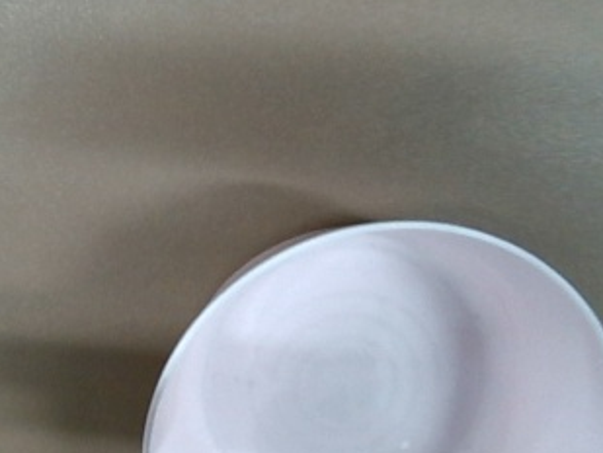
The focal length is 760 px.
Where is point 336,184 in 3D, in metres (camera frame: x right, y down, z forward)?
(0.009, -0.011, 0.211)

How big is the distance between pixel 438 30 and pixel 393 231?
58mm

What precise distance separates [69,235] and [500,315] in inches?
4.55

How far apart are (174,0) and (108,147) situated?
4.2 centimetres

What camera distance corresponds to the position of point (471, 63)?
0.694 ft

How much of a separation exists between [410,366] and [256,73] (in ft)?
0.300

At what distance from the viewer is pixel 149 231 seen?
0.668ft

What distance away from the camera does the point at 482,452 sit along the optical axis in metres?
0.217

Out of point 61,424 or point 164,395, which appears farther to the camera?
point 61,424

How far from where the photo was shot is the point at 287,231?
0.211m

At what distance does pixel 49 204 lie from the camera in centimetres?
19.7

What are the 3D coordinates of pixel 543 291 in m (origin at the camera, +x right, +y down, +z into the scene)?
(0.059, 0.016, 0.196)

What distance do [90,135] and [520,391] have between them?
13.3 centimetres

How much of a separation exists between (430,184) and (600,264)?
0.057m

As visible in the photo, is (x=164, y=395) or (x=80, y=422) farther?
(x=80, y=422)

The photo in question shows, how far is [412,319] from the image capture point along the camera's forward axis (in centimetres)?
21.3

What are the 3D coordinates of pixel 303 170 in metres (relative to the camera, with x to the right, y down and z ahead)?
(0.000, -0.015, 0.208)

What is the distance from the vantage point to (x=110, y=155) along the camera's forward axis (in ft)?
0.648

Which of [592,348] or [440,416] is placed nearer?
[592,348]

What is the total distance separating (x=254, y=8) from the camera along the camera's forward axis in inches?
7.77

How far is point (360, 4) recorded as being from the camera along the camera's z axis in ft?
0.664
